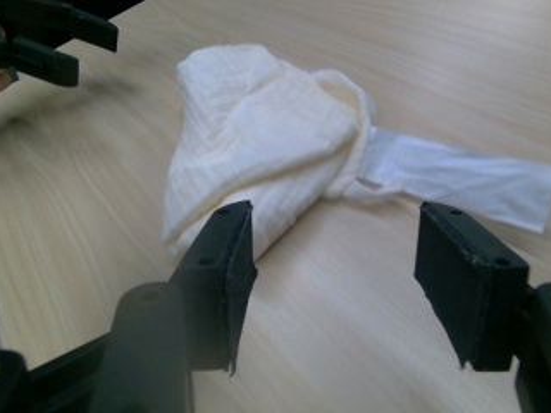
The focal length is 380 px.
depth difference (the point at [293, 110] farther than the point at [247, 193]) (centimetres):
3.1
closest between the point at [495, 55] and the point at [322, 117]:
point at [322, 117]
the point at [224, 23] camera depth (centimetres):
39.7
